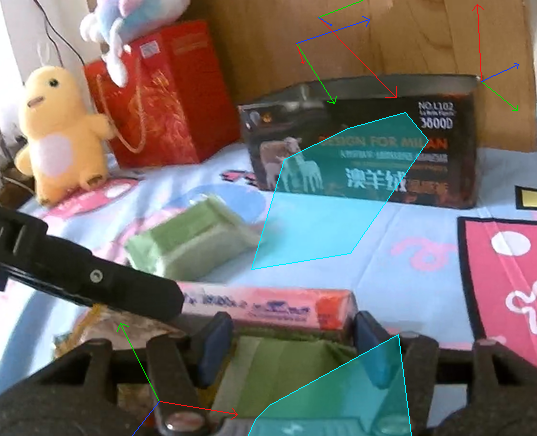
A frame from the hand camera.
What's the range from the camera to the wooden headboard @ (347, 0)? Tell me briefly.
The depth at the wooden headboard @ (347, 0) is 34 centimeters.
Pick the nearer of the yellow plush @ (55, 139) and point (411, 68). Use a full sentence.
Between point (411, 68) and the yellow plush @ (55, 139), the nearer to the camera turns out to be point (411, 68).
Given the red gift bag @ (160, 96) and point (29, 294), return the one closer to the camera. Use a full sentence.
Measured from the camera, the closer of the red gift bag @ (160, 96) and point (29, 294) is point (29, 294).
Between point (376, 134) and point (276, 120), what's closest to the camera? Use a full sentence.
Comparing point (376, 134) with point (276, 120), the nearer to the camera is point (376, 134).
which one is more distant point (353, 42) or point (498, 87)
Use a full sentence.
Between point (353, 42) and point (498, 87), the object deeper in the scene is point (353, 42).
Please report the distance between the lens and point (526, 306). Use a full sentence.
The estimated depth of point (526, 306) from the camera is 14 centimeters.
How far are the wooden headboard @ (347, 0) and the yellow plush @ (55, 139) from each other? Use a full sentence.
Taking depth into account, the wooden headboard @ (347, 0) and the yellow plush @ (55, 139) are 44 centimeters apart.
